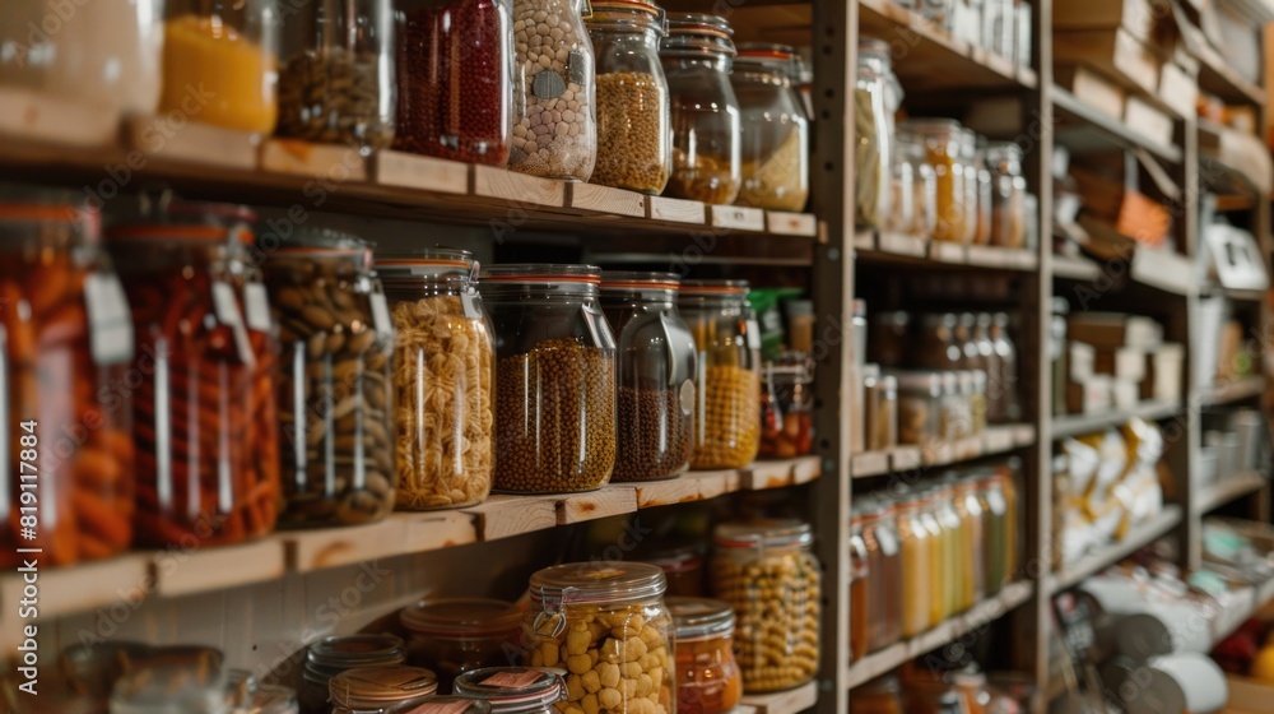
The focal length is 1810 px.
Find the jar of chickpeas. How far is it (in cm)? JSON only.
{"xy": [770, 599], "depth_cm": 181.7}
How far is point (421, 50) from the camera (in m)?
1.38
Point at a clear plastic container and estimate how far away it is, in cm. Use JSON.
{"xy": [441, 380], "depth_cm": 137.5}
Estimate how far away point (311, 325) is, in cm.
125.3
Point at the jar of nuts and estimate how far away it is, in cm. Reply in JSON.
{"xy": [333, 378], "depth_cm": 126.0}
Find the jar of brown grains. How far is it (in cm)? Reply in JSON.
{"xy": [553, 378], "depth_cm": 149.2}
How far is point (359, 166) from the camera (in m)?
1.27
